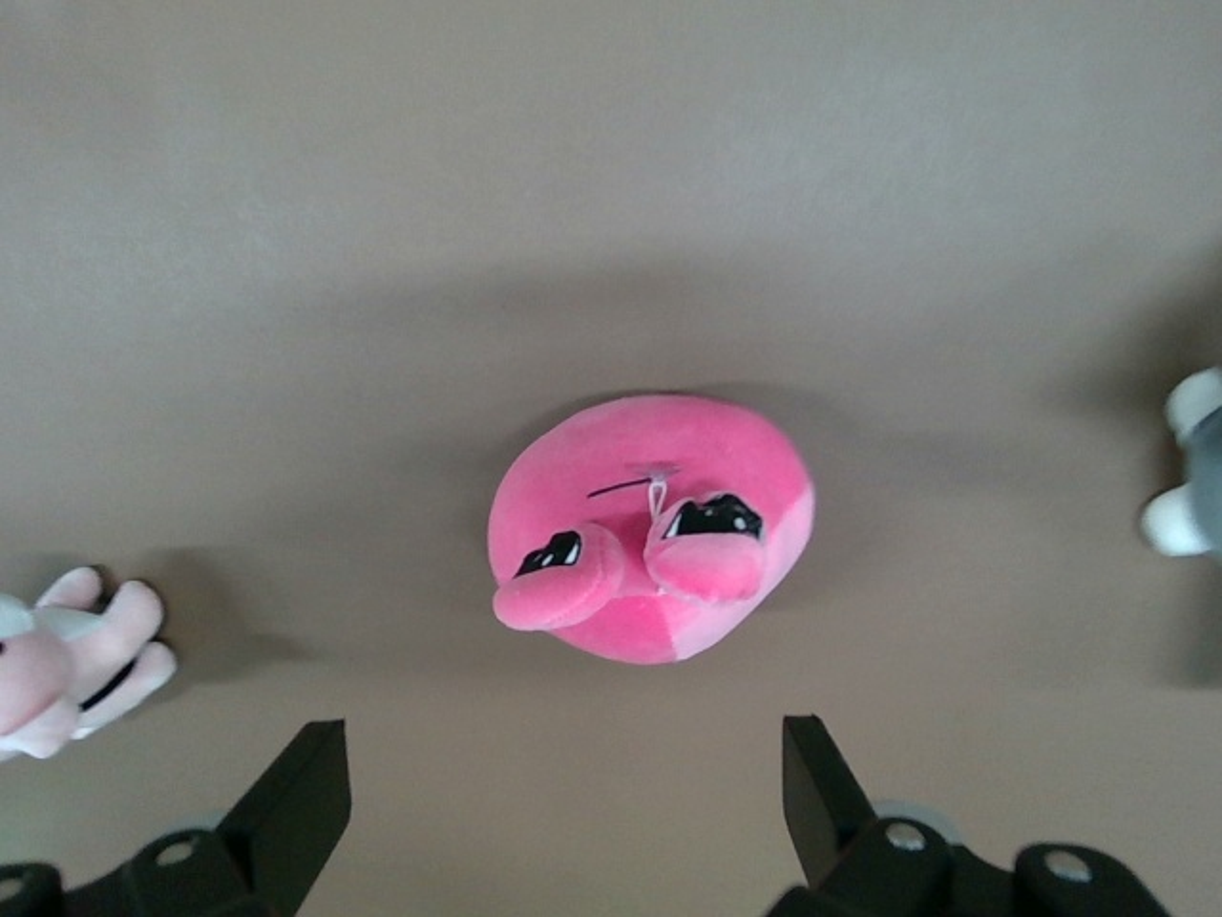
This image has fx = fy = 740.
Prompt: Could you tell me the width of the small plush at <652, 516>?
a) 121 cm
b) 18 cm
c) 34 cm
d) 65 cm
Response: b

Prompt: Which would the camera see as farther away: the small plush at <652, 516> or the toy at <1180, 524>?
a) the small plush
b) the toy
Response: b

